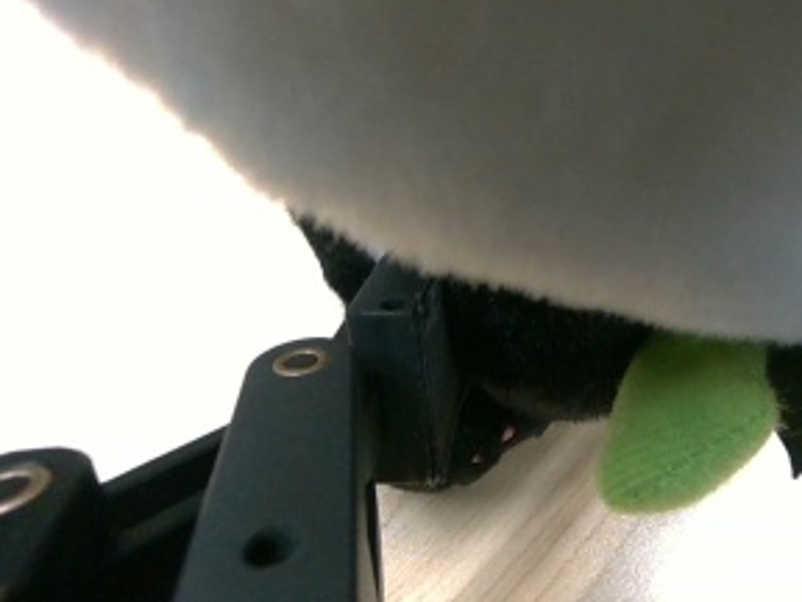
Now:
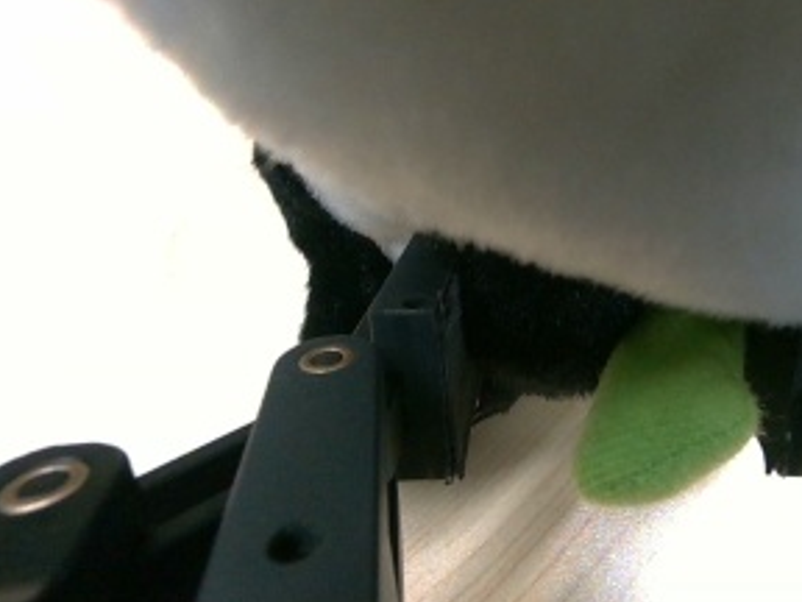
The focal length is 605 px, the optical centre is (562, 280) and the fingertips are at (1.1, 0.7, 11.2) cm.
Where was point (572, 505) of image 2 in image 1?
[571, 524]
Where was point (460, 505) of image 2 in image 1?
[464, 527]
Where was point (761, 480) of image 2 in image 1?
[786, 485]
